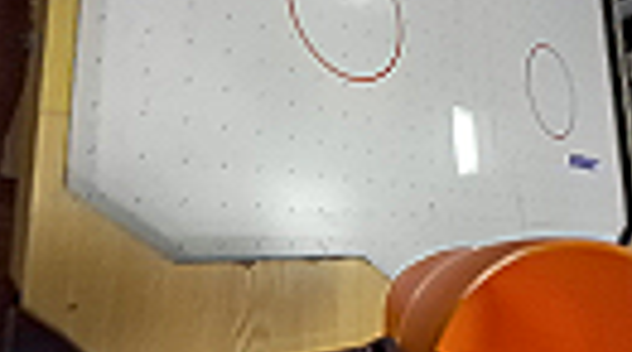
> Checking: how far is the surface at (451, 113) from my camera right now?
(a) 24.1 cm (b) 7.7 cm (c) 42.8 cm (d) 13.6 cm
c
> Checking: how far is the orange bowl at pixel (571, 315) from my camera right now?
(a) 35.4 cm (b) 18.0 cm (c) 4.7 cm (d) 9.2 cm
b
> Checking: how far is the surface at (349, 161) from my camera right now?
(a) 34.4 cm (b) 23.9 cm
a
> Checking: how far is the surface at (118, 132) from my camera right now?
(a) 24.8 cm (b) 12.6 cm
a
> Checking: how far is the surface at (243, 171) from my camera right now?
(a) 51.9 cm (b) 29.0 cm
b
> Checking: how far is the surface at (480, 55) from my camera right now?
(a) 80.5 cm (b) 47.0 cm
b
